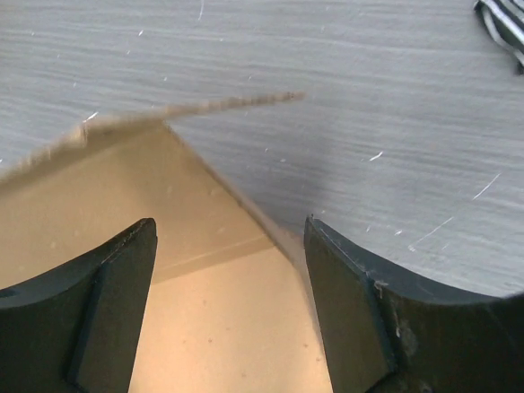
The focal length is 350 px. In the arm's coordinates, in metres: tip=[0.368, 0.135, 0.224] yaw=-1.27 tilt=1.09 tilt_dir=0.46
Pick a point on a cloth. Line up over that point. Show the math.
Cloth: pixel (499, 9)
Where the gripper would land: (294, 238)
Error right in the picture ~ 0.184 m
Error up in the picture ~ 0.189 m
Picture right, in the arm's axes = (cos(yaw), sin(yaw)) = (cos(-1.27), sin(-1.27)) = (0.296, -0.955)
Picture up, in the arm's axes = (-sin(yaw), cos(yaw)) = (0.955, 0.296)
Move = error right * picture right + error up * picture up = 0.184 * (0.296, -0.955) + 0.189 * (0.955, 0.296) = (0.235, -0.120) m
New position = tip + move = (0.368, 0.135) + (0.235, -0.120) = (0.603, 0.015) m
Distance to move = sqrt(0.235**2 + (-0.120)**2) = 0.264 m
Lined up before the move (within 0.02 m)? 0.264 >= 0.02, so no
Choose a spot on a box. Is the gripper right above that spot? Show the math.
Box: pixel (230, 321)
Where the gripper would land: (294, 238)
Error right in the picture ~ -0.069 m
Error up in the picture ~ -0.082 m
Picture right, in the arm's axes = (cos(yaw), sin(yaw)) = (cos(-1.27), sin(-1.27)) = (0.296, -0.955)
Picture up, in the arm's axes = (-sin(yaw), cos(yaw)) = (0.955, 0.296)
Move = error right * picture right + error up * picture up = -0.069 * (0.296, -0.955) + (-0.082) * (0.955, 0.296) = (-0.099, 0.042) m
New position = tip + move = (0.368, 0.135) + (-0.099, 0.042) = (0.269, 0.177) m
Distance to move = sqrt((-0.099)**2 + 0.042**2) = 0.108 m
Lined up (within 0.02 m)? 0.108 >= 0.02, so no
